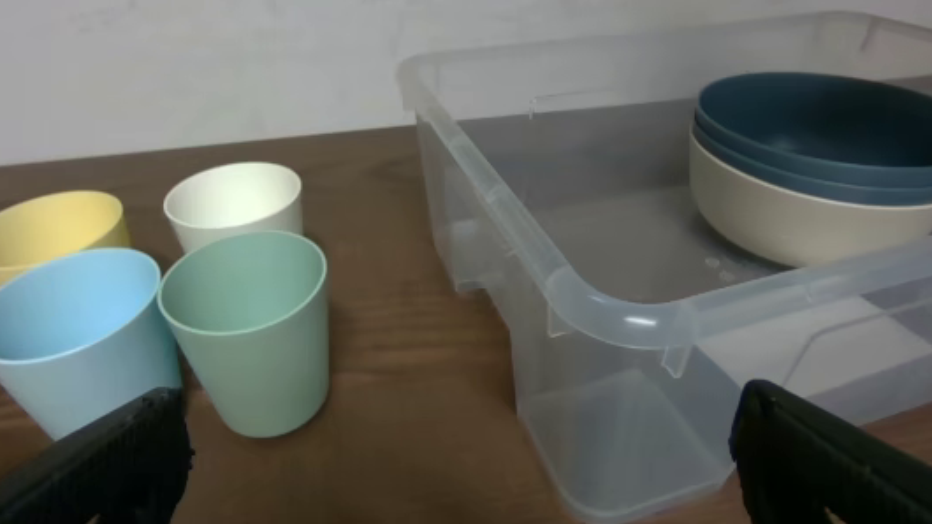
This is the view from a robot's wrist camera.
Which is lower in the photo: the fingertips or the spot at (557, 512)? the spot at (557, 512)
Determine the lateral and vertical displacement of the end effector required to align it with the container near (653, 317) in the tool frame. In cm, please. right: 6, down: 3
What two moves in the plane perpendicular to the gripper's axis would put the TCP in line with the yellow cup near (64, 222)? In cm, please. left: 23, down: 8
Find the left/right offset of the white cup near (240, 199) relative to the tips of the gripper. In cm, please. left: 13
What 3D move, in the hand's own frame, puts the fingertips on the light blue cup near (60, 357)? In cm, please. left: 16, down: 8, forward: 11
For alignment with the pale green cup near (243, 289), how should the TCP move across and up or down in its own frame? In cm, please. left: 11, down: 10
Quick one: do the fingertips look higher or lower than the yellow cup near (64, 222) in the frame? lower
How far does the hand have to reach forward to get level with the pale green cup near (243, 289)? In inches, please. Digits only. 7
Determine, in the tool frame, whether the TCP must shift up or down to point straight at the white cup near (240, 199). down
